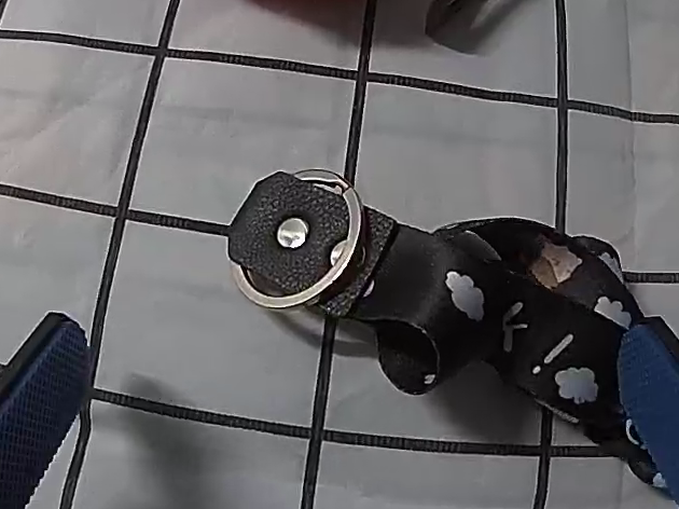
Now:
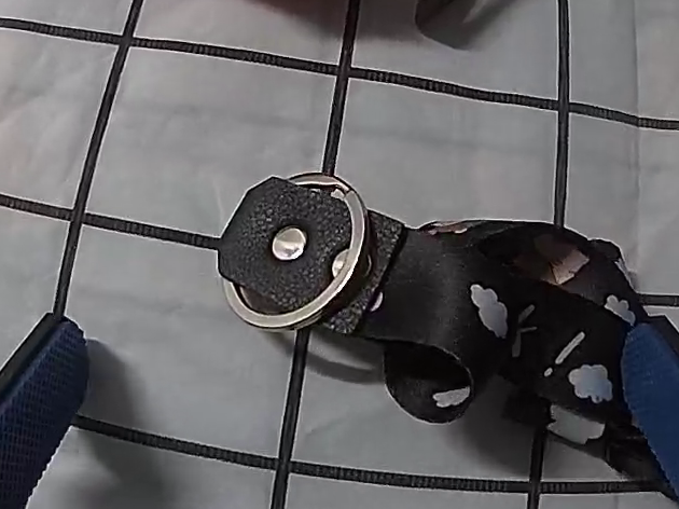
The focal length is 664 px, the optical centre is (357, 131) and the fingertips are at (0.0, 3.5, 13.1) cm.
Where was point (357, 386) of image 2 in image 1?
[369, 361]
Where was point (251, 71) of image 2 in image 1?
[277, 78]
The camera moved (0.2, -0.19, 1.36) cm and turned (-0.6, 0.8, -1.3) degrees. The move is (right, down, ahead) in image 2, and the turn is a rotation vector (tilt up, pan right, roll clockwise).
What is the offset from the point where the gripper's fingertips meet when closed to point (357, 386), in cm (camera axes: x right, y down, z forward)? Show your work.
Match in image 1: (369, 361)
Lens distortion: too large to triangulate
Estimated depth ≈ 11.3 cm
Right of the camera ≈ 0.0 cm
Down from the camera ≈ 4.6 cm
From the fingertips = (right, down, depth) - fingertips = (0.0, 4.6, 11.3) - (0.0, 3.5, 13.1) = (0.0, 1.1, -1.8) cm
If I closed now, would that point be between the fingertips? yes
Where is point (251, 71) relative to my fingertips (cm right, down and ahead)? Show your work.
Match in image 1: (277, 78)
Lens distortion: small
Corrected for the turn = (277, 78) rotated by (0.6, -0.8, 1.3) degrees = (269, 69)
Shift in x = 269 - 251 = 18 px
Pixels from centre = 269 - 357 = -88 px
Depth = (focal length * move right - pixels from centre * move ahead) / shift = (664 * 0.2 - (-88) * 1.36) / 18 = (132.8 - (-119.68)) / 18 = 252.48 / 18 = 14.0 cm
Right of the camera = (x - centre x) * depth / focal length = (251 - 357) * 14.0 / 664 = -2.2 cm
Down from the camera = (y - centre y) * depth / focal length = (71 - 131) * 14.0 / 664 = -1.3 cm
From the fingertips = (right, down, depth) - fingertips = (-2.2, -1.3, 14.0) - (0.0, 3.5, 13.1) = (-2.2, -4.8, 0.9) cm
If I closed now, would that point be between the fingertips? no
